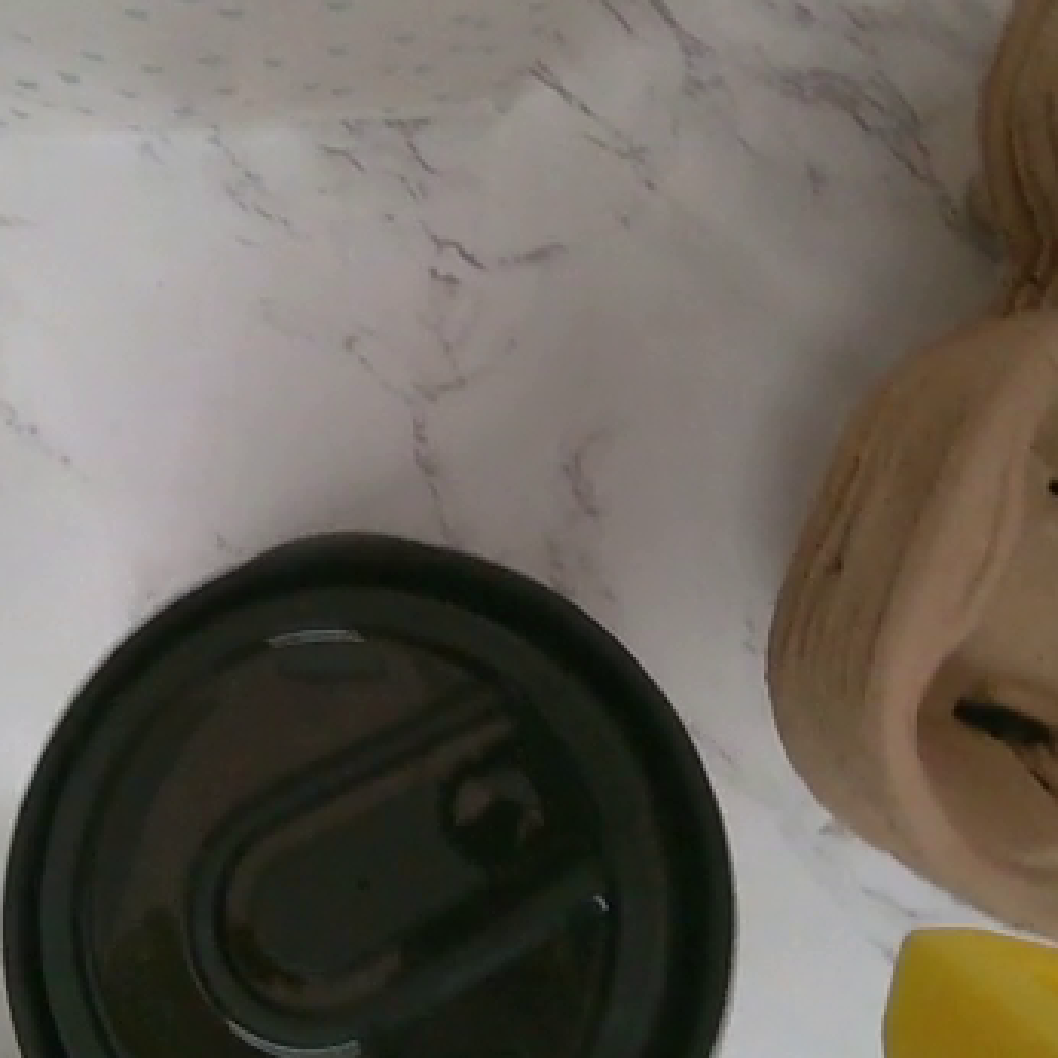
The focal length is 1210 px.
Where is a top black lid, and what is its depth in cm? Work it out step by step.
Location: (368, 891)
Endpoints: (10, 889), (729, 889)
Size in pixels = 729 - 10 = 719 px
Physical size ≈ 8.5 cm
Distance = focal length * physical size / size in pixels = 1210 * 8.5 / 719 = 14.3 cm
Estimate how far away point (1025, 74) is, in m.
0.21
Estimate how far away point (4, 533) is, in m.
0.26
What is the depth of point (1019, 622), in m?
0.23
